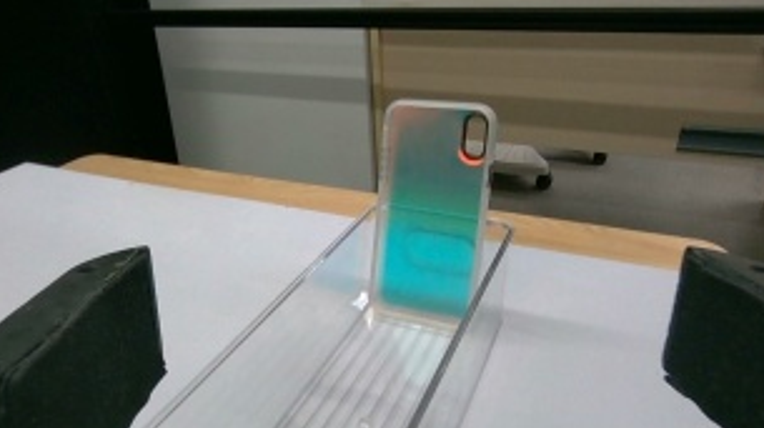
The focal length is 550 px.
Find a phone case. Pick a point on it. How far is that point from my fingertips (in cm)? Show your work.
Where the fingertips would meet: pixel (404, 264), depth: about 11.2 cm
Phone case: pixel (439, 151), depth: about 35.3 cm
Ahead = object depth - fingertip depth = 35.3 - 11.2 = 24.1 cm
Right of the fingertips: about 4.2 cm
Down from the fingertips: about -5.9 cm
Total distance = sqrt(ahead^2 + right^2 + down^2) = sqrt(24.1^2 + 4.2^2 + (-5.9)^2) = 25.2 cm
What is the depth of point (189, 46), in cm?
178.9
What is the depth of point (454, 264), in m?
0.361
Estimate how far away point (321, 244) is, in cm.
48.3
